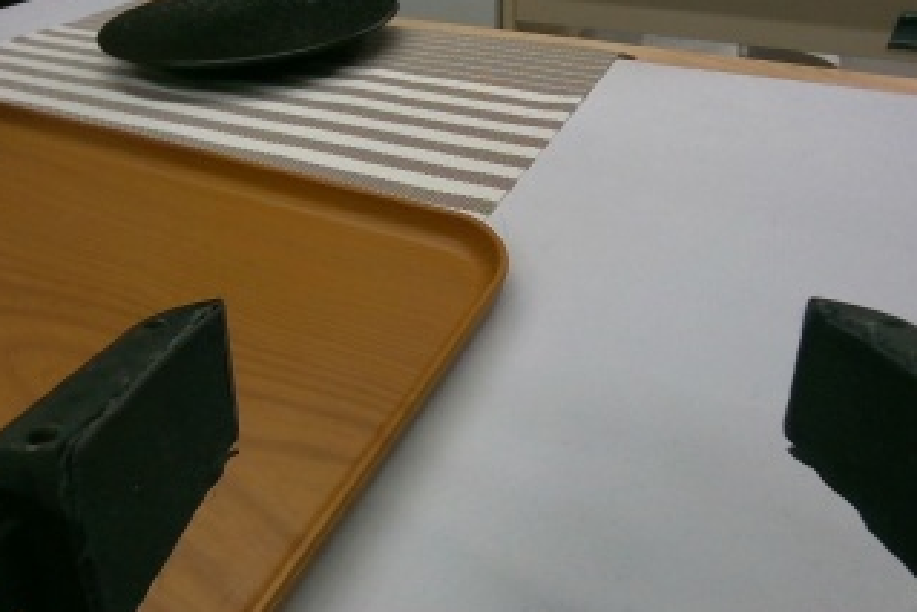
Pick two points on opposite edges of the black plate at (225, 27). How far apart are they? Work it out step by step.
Real size ≈ 20.2 cm
Edges: (98, 42), (395, 5)
Size in the image = √((395 - 98)² + (42 - 5)²) = 299 px
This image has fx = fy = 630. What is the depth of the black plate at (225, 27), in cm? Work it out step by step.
Distance from the camera = focal length × real size / size in the image = 630 × 20.2 / 299 = 42.6 cm
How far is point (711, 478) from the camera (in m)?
0.163
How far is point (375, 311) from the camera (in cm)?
21.5
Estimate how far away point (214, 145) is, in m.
0.328
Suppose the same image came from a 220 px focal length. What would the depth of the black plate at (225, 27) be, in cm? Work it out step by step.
Distance from the camera = focal length × real size / size in the image = 220 × 20.2 / 299 = 14.9 cm
